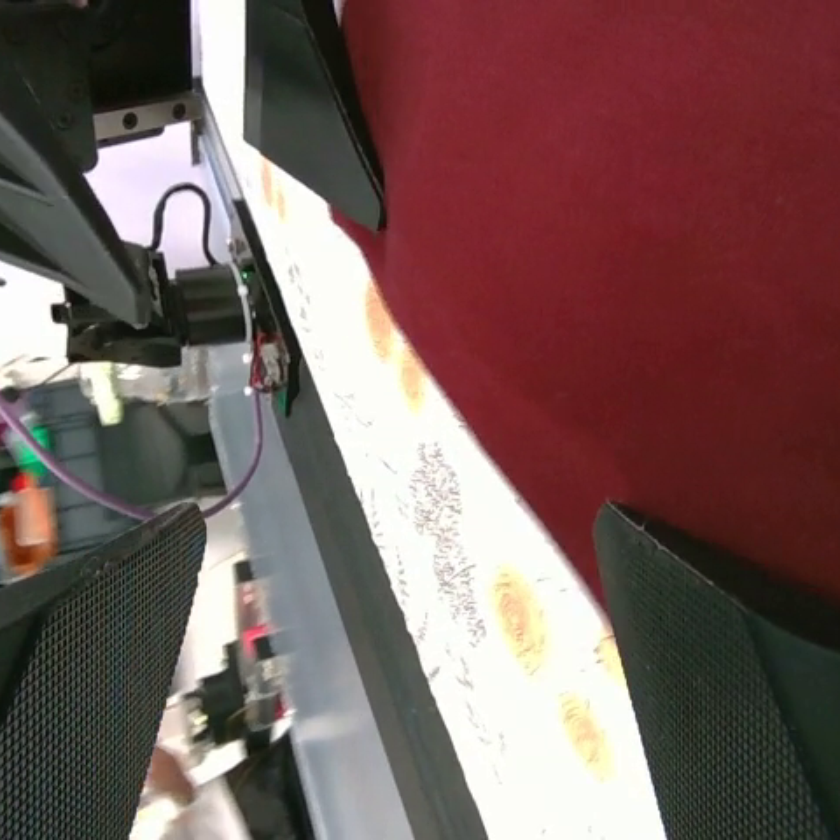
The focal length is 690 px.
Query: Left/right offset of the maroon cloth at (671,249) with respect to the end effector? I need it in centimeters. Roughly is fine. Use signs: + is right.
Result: 5
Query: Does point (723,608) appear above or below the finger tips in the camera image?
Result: below
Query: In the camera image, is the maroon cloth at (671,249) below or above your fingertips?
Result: above
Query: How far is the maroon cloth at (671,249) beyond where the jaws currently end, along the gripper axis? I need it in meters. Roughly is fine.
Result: 0.02
